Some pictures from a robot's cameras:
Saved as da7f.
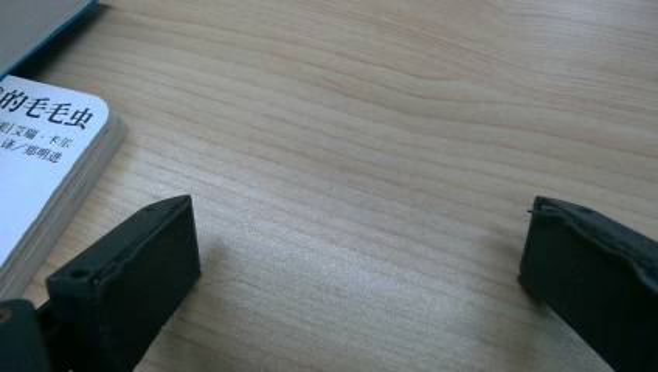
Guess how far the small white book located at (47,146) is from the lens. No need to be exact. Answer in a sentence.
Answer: The depth is 10 cm.
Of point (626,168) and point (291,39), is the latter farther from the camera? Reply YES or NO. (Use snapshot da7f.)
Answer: YES
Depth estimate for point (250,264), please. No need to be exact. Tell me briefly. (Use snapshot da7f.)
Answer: 10 cm or so.
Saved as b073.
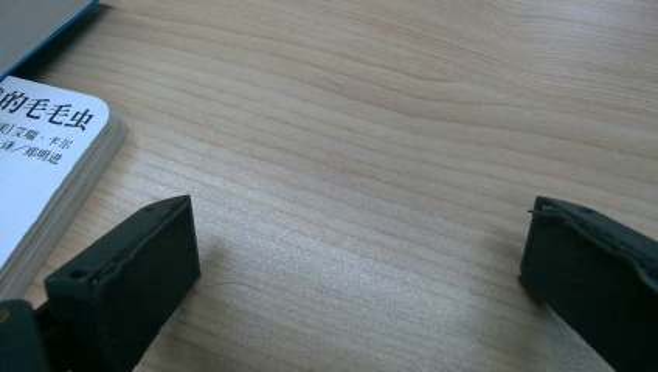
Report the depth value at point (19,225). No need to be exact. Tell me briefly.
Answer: Around 9 cm.
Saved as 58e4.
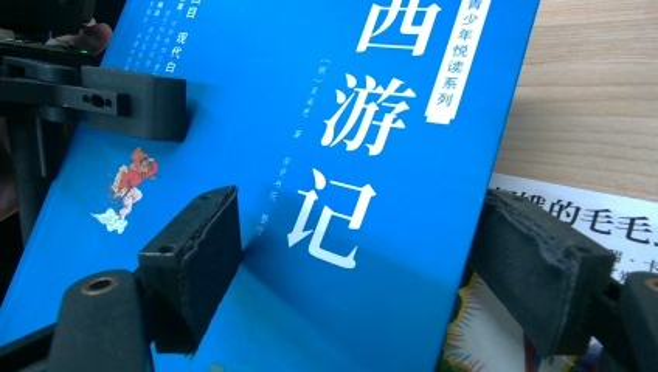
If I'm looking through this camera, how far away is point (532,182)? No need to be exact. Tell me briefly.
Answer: Roughly 13 cm.
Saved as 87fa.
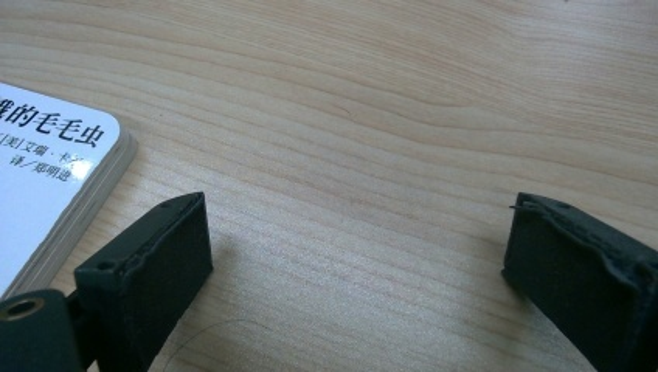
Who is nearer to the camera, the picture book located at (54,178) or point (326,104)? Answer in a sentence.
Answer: It looks like the picture book located at (54,178) is nearer.
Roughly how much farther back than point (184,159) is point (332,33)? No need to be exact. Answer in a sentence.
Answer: The gap is 3 cm.
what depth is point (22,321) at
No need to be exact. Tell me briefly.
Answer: 5 cm.
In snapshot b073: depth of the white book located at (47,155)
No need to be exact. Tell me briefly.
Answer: About 10 cm from the camera.
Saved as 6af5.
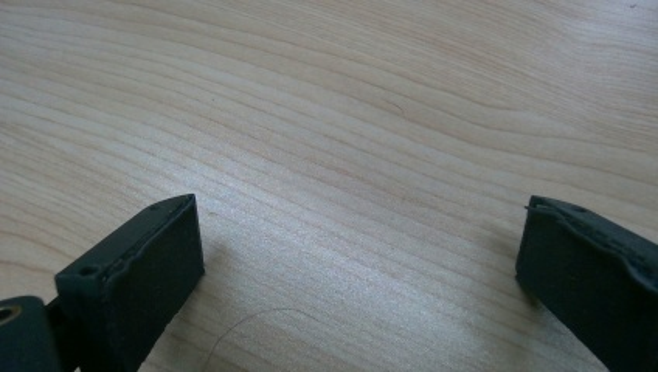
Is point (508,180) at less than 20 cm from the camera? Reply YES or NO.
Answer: YES
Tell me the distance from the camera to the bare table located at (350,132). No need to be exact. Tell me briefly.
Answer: Roughly 12 cm from the viewpoint.
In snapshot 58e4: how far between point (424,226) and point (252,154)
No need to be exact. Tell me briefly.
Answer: Around 6 cm.
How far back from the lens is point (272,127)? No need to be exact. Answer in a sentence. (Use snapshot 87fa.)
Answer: Point (272,127) sits about 12 cm away.
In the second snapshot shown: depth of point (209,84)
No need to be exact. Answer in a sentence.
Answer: The camera is 13 cm from point (209,84).
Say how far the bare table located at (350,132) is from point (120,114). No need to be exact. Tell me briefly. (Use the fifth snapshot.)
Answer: Straight line: 8 cm.
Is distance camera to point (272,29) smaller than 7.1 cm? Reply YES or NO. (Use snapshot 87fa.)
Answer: NO
